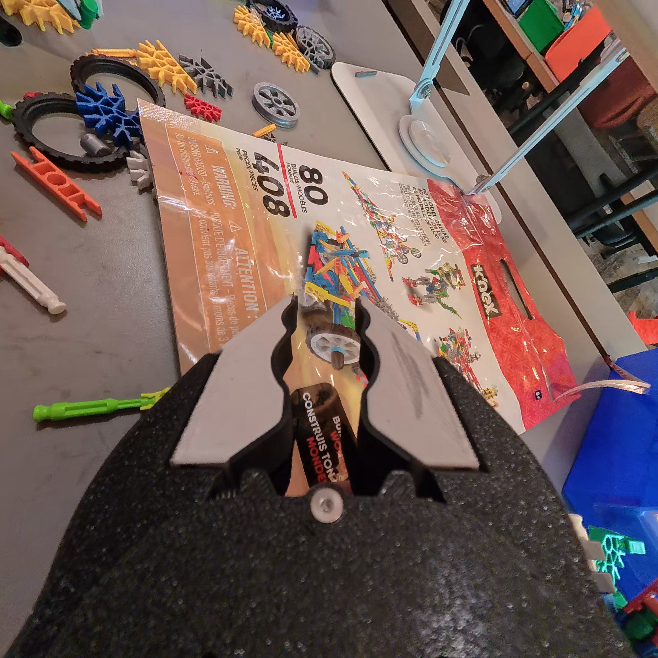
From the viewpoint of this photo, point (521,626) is 39 millimeters away.
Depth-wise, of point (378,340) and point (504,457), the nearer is point (504,457).
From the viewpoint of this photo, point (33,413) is 100 millimeters away.
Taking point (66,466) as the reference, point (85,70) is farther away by 53 millimeters.
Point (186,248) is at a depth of 133 millimeters.
